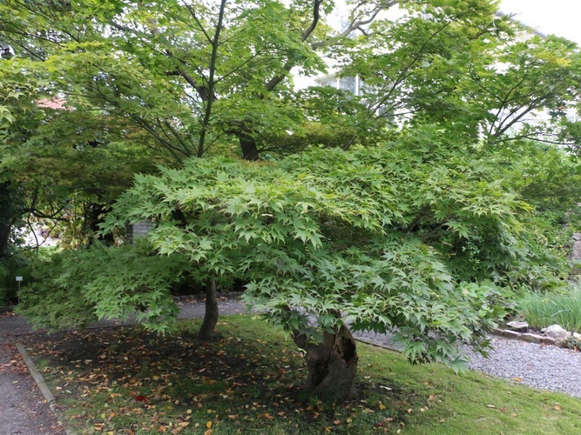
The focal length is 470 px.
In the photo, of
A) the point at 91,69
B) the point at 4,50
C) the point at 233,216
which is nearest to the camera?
the point at 233,216

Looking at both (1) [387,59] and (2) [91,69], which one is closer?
(2) [91,69]

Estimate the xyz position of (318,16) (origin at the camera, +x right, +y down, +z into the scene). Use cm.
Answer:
(38, -269, 625)

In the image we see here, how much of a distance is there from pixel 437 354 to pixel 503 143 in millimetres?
2472

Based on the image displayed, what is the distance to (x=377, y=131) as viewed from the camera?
4983mm

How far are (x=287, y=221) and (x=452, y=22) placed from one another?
3.13m

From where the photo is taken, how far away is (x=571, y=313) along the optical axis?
673cm

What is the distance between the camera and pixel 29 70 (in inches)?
133

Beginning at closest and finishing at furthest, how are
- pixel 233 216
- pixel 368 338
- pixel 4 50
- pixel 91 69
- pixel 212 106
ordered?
pixel 233 216 < pixel 91 69 < pixel 212 106 < pixel 368 338 < pixel 4 50

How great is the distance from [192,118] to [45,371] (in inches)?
117

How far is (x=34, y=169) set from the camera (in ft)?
15.0

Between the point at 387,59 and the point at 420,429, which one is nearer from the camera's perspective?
the point at 420,429

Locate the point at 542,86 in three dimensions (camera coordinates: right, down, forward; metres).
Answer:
(1.99, -1.04, 3.64)

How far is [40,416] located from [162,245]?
2.25 metres

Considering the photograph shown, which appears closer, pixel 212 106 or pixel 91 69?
pixel 91 69

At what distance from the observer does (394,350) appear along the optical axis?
612 centimetres

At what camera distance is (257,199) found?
2.60 meters

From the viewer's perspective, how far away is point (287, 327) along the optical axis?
2.76m

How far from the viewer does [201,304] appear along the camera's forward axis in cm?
910

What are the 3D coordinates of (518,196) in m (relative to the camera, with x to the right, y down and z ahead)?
(1.62, -0.15, 3.28)

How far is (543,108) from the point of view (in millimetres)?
4093

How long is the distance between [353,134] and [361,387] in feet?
8.52

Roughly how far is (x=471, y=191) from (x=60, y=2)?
16.7 ft
